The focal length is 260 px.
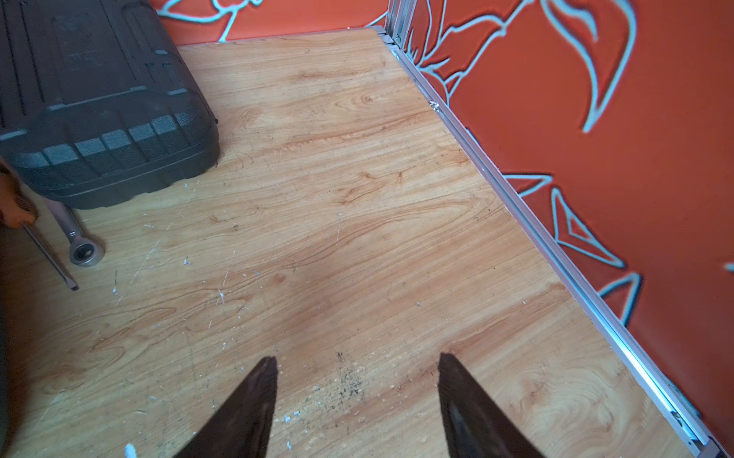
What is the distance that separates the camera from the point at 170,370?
18.5 centimetres

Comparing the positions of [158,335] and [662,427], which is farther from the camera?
[662,427]

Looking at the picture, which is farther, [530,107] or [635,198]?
[530,107]

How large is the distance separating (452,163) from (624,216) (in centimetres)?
19.1

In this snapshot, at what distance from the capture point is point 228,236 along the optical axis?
0.24 m

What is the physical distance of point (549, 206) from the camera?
35.1 cm

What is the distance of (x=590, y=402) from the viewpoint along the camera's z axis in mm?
217

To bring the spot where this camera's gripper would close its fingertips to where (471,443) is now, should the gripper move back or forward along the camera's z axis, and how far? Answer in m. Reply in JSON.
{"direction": "back", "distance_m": 0.019}

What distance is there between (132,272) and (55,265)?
0.179 feet

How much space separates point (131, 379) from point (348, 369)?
153mm

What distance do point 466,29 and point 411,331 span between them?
406 mm

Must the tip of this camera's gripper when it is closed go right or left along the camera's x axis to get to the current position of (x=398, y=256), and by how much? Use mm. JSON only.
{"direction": "right", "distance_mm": 37}

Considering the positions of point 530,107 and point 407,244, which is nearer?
point 407,244

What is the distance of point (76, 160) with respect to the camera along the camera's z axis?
0.18 meters

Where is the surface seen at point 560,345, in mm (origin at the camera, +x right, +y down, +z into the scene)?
(185, 104, 236)

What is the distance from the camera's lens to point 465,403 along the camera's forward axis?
3.09 inches

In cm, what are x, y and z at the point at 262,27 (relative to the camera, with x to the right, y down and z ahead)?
(-15.1, -28.6, 40.1)

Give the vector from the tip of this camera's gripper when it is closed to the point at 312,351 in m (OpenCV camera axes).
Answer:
(-0.038, 0.044, 0.108)

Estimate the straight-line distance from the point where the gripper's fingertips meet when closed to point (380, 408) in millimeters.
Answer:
127

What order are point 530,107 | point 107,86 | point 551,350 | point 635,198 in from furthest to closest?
point 530,107
point 635,198
point 551,350
point 107,86

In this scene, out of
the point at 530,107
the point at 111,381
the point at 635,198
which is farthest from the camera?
the point at 530,107

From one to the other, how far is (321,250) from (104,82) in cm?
22.0

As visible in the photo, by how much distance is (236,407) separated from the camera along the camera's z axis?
7.0 centimetres

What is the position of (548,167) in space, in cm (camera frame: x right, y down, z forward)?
(24.8, -6.8, 33.6)

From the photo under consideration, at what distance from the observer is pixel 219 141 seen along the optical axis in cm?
28.5

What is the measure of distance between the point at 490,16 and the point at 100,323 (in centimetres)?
51.7

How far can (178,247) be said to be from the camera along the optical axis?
0.23 metres
